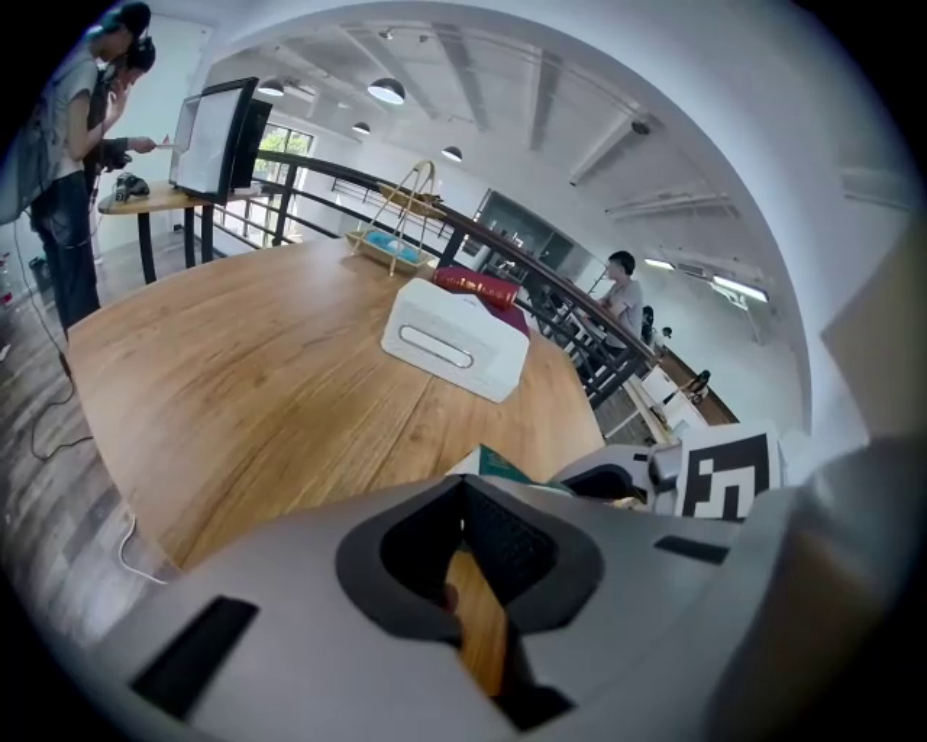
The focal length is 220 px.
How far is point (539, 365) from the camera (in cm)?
64.6
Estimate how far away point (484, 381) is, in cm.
37.7
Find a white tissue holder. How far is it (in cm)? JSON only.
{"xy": [452, 338], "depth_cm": 33.3}
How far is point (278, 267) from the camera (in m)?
0.372
